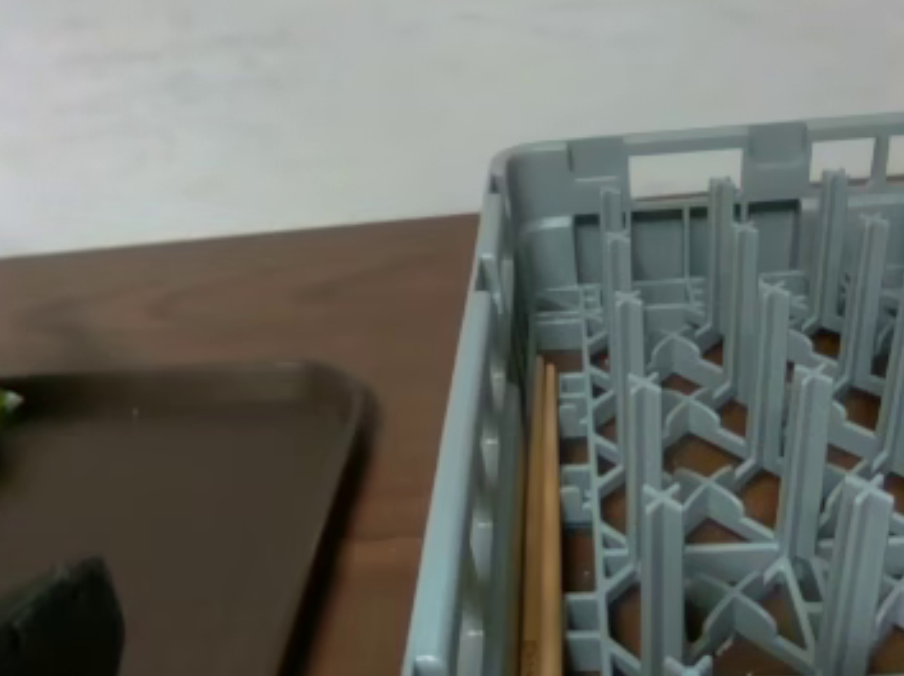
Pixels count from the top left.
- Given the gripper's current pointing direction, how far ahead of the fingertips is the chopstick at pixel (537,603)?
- ~135mm.
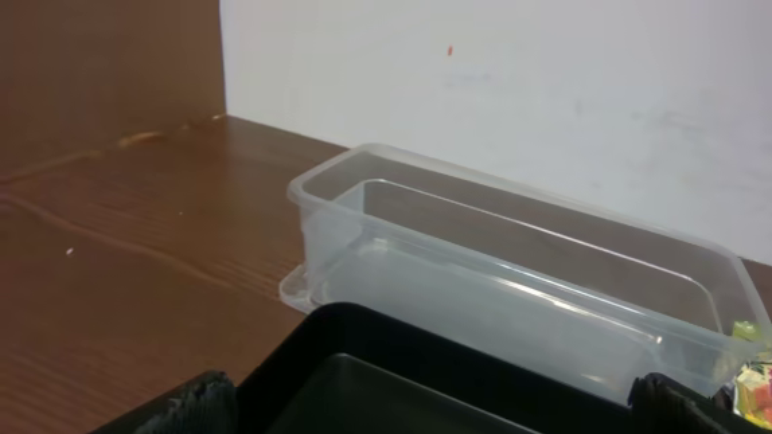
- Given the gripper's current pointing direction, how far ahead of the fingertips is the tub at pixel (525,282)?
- ~154mm.
